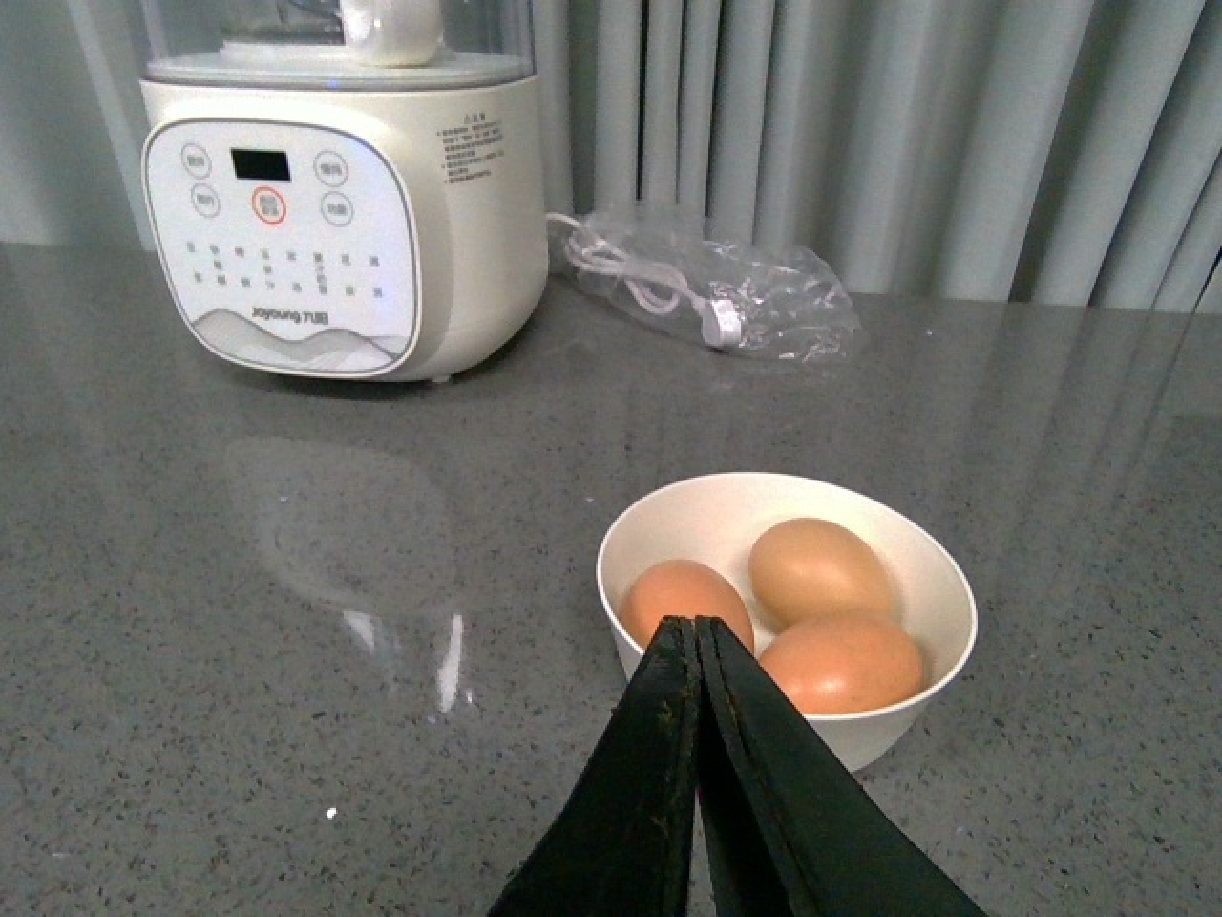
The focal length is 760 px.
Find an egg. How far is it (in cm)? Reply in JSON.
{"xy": [676, 587], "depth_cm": 24.8}
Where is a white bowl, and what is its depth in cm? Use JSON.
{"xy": [711, 516], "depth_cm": 29.5}
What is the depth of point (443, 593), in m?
0.306
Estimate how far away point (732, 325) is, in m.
0.509
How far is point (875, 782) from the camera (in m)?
0.234
